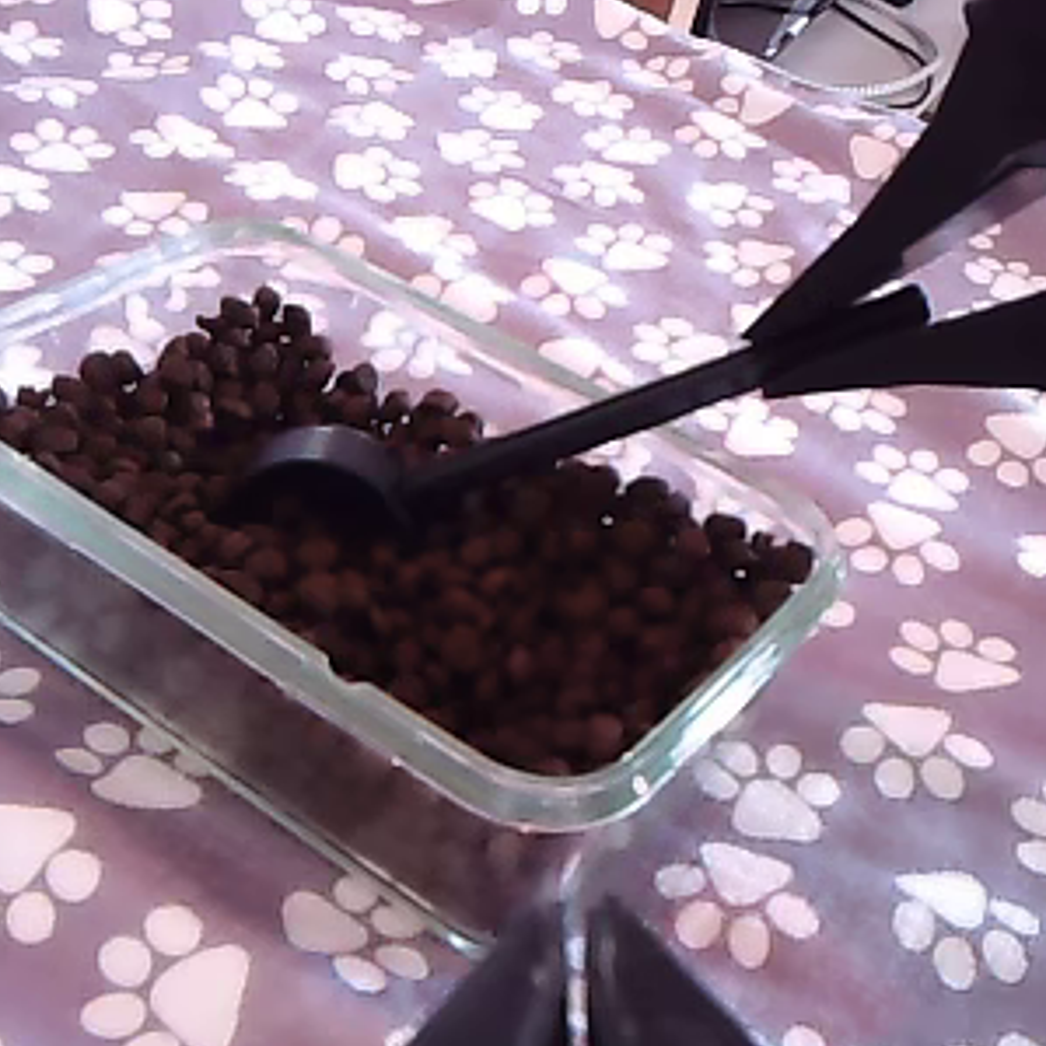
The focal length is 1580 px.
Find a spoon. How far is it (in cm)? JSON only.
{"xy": [351, 481], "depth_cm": 34.3}
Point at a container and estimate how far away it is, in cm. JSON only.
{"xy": [470, 834], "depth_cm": 29.3}
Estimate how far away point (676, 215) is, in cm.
57.2
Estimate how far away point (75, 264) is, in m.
0.489
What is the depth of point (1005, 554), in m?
0.447
